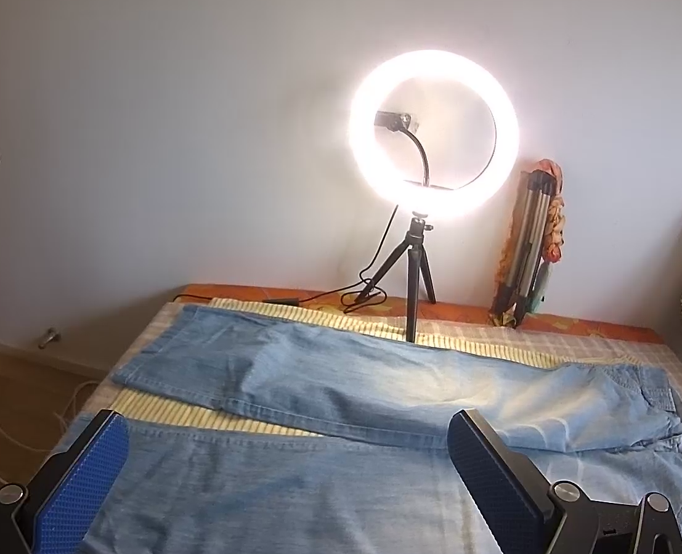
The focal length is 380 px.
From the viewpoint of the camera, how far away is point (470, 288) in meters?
0.720

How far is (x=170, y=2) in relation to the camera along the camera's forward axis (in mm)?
490

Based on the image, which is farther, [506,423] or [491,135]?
[491,135]

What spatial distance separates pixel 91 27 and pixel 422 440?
34.92 inches

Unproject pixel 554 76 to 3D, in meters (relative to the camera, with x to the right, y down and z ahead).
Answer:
(0.384, -0.352, 0.519)

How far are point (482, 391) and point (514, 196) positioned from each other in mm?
347

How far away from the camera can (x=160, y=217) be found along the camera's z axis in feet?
2.240

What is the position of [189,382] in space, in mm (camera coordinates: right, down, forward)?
(-196, 137, 454)

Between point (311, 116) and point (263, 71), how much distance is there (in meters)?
0.113

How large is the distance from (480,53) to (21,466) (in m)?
1.276

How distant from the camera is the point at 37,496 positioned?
5.3 centimetres

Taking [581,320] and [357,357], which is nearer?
[357,357]

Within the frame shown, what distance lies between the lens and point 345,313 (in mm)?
665

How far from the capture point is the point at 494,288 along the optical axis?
0.715 meters

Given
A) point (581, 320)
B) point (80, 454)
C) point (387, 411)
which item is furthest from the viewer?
point (581, 320)

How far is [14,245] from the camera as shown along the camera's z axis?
2.318 feet

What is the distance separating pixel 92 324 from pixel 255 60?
28.88 inches

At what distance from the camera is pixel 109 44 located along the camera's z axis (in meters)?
0.516

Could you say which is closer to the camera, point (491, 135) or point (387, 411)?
point (387, 411)

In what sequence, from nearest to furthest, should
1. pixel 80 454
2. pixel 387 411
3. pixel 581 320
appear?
1. pixel 80 454
2. pixel 387 411
3. pixel 581 320

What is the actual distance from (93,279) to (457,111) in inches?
32.81

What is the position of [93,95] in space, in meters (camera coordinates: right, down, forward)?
(-0.461, -0.368, 0.562)

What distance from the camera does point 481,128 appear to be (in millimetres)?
574
